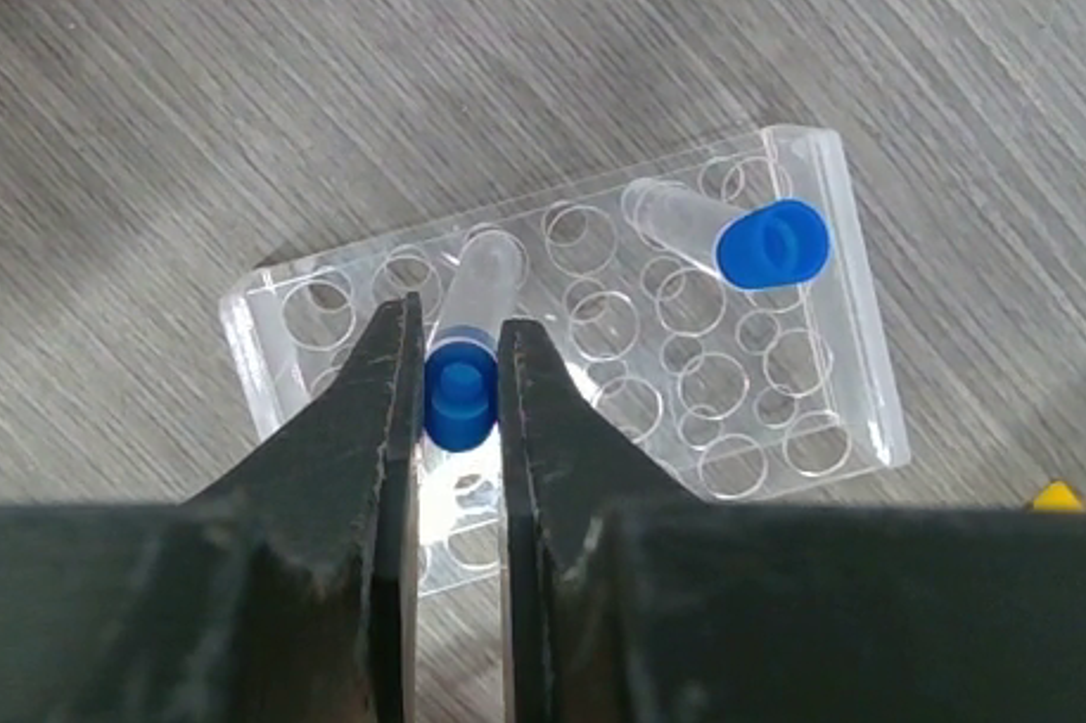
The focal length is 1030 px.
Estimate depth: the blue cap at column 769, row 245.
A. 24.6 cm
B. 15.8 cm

B. 15.8 cm

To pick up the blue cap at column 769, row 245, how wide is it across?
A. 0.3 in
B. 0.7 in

B. 0.7 in

